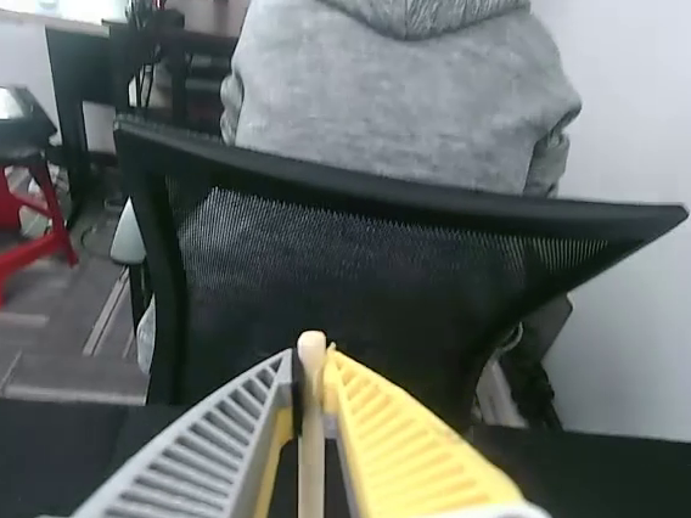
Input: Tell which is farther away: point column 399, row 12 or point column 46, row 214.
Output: Point column 46, row 214.
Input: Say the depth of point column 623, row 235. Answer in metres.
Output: 0.477 metres.
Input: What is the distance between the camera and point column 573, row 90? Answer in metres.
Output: 0.731 metres.
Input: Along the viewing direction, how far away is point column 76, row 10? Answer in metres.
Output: 1.326 metres.
